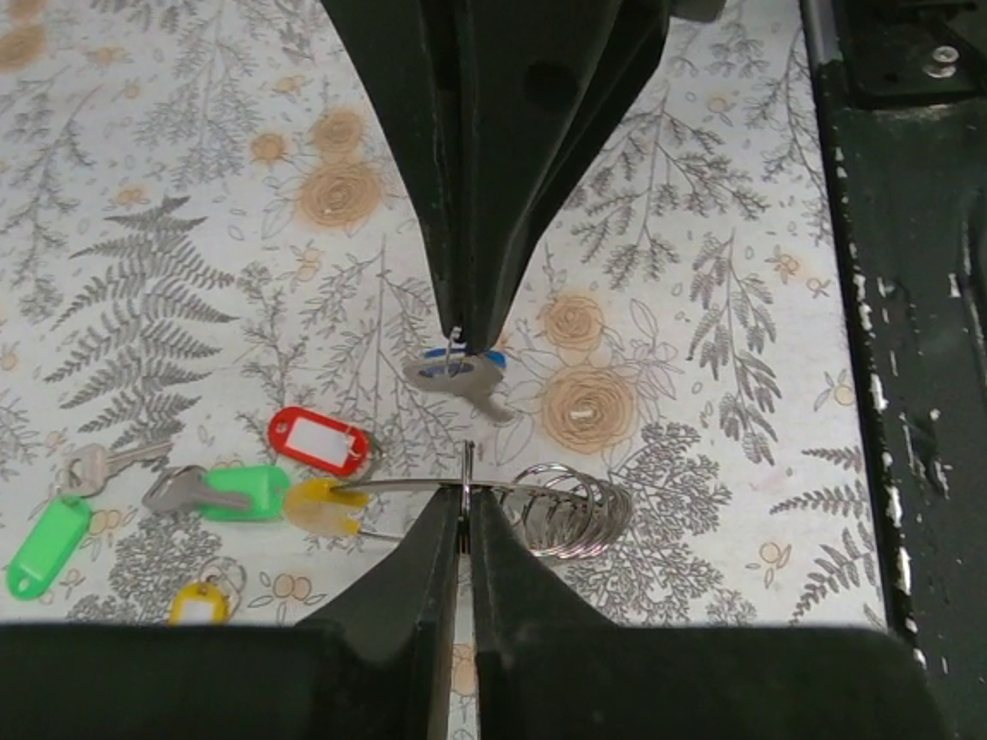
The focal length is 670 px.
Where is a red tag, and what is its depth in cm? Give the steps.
Position in the image: (320, 442)
Edge pixels: (309, 463), (326, 418)
Size in pixels = √((326 - 309)² + (463 - 418)²) = 48 px
Real size ≈ 2.1 cm
Distance = focal length · real size / size in pixels = 670 · 2.1 / 48 = 29.3 cm
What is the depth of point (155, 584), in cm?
28.2
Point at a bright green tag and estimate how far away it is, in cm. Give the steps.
Position in the image: (59, 529)
Edge pixels: (15, 597), (81, 498)
Size in pixels = √((81 - 15)² + (597 - 498)²) = 119 px
Real size ≈ 4.9 cm
Distance = focal length · real size / size in pixels = 670 · 4.9 / 119 = 27.6 cm
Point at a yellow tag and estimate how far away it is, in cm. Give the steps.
Position in the image: (201, 605)
Edge pixels: (174, 603), (227, 603)
Size in pixels = 227 - 174 = 53 px
Real size ≈ 2.2 cm
Distance = focal length · real size / size in pixels = 670 · 2.2 / 53 = 27.8 cm
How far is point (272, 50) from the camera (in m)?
0.39
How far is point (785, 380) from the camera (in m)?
0.27
